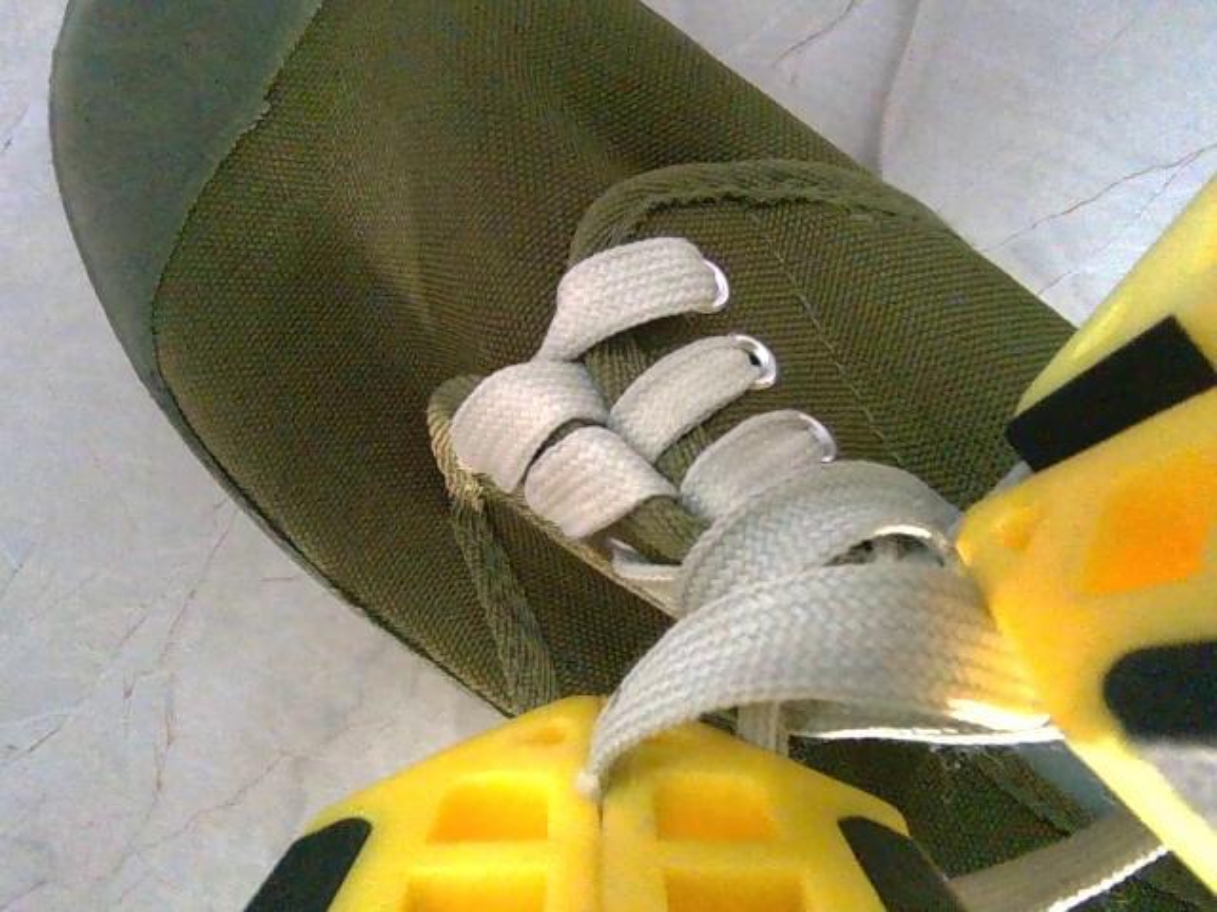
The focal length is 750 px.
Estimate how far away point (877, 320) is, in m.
0.093
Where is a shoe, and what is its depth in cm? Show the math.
Location: (335, 246)
Opposite edges: (308, 566), (684, 39)
Size in the image = √((684 − 308)² + (566 − 39)²) = 647 px
Physical size ≈ 9.6 cm
Depth = focal length × physical size / size in the image = 750 × 9.6 / 647 = 11.1 cm
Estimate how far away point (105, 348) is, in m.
0.147
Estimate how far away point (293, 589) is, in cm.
14.3
